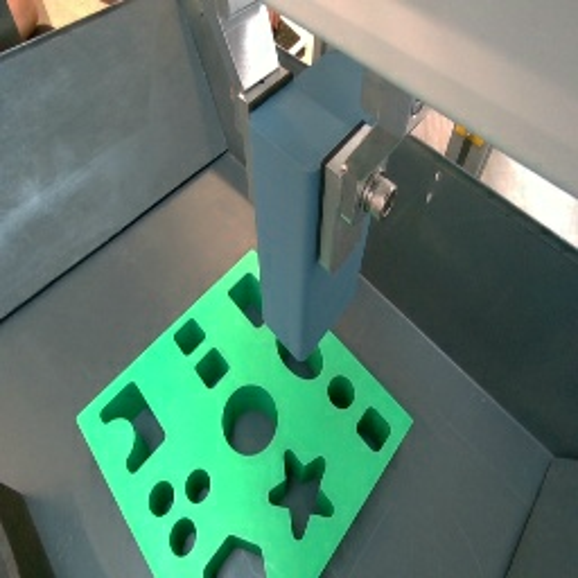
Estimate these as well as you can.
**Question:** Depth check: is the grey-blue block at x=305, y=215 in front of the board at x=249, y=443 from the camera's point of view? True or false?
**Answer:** True

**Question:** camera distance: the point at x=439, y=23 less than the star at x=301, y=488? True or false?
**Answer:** True

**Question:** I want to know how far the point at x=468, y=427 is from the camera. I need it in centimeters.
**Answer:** 37.8 cm

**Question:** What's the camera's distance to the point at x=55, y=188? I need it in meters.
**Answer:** 0.454 m

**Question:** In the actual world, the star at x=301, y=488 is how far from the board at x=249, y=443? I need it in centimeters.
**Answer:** 6.3 cm

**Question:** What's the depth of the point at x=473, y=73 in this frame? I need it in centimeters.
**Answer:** 6.4 cm

